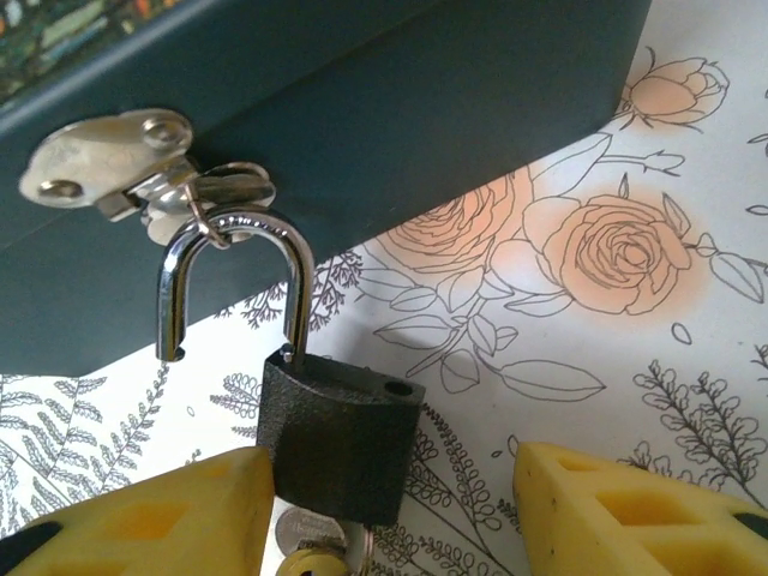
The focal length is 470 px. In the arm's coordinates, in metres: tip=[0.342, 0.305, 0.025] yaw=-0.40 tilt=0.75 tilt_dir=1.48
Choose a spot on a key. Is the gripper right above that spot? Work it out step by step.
Key: at (303, 533)
Where the gripper would land: (393, 466)
Error right in the picture ~ -0.021 m
Error up in the picture ~ -0.013 m
Picture right, in the arm's axes = (cos(yaw), sin(yaw)) = (cos(-0.40), sin(-0.40)) = (0.921, -0.389)
Picture up, in the arm's axes = (-sin(yaw), cos(yaw)) = (0.389, 0.921)
Move = error right * picture right + error up * picture up = -0.021 * (0.921, -0.389) + (-0.013) * (0.389, 0.921) = (-0.024, -0.004) m
Target = tip + move = (0.342, 0.305) + (-0.024, -0.004) = (0.318, 0.301) m
Length of the move = sqrt((-0.024)**2 + (-0.004)**2) = 0.024 m
Lined up (within 0.02 m)? 0.024 >= 0.02, so no
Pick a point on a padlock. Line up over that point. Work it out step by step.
Padlock: at (342, 450)
Where the gripper would land: (393, 466)
Error right in the picture ~ -0.007 m
Error up in the picture ~ 0.004 m
Picture right, in the arm's axes = (cos(yaw), sin(yaw)) = (cos(-0.40), sin(-0.40)) = (0.921, -0.389)
Picture up, in the arm's axes = (-sin(yaw), cos(yaw)) = (0.389, 0.921)
Move = error right * picture right + error up * picture up = -0.007 * (0.921, -0.389) + 0.004 * (0.389, 0.921) = (-0.005, 0.006) m
Target = tip + move = (0.342, 0.305) + (-0.005, 0.006) = (0.337, 0.311) m
Length of the move = sqrt((-0.005)**2 + 0.006**2) = 0.008 m
Lined up before the move (within 0.02 m)? 0.008 < 0.02, so yes
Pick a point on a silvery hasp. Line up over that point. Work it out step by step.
Silvery hasp: at (102, 162)
Where the gripper would land: (393, 466)
Error right in the picture ~ -0.020 m
Error up in the picture ~ 0.040 m
Picture right, in the arm's axes = (cos(yaw), sin(yaw)) = (cos(-0.40), sin(-0.40)) = (0.921, -0.389)
Picture up, in the arm's axes = (-sin(yaw), cos(yaw)) = (0.389, 0.921)
Move = error right * picture right + error up * picture up = -0.020 * (0.921, -0.389) + 0.040 * (0.389, 0.921) = (-0.003, 0.045) m
Target = tip + move = (0.342, 0.305) + (-0.003, 0.045) = (0.339, 0.350) m
Length of the move = sqrt((-0.003)**2 + 0.045**2) = 0.045 m
Lined up before the move (within 0.02 m)? 0.045 >= 0.02, so no
